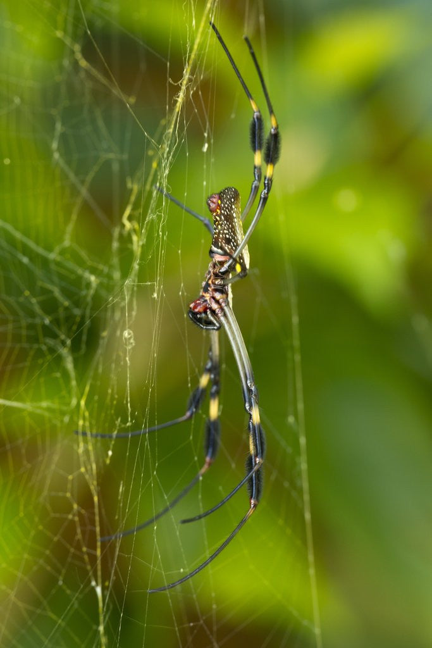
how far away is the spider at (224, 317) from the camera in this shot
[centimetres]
19.8 centimetres
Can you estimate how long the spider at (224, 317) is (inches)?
4.1 inches
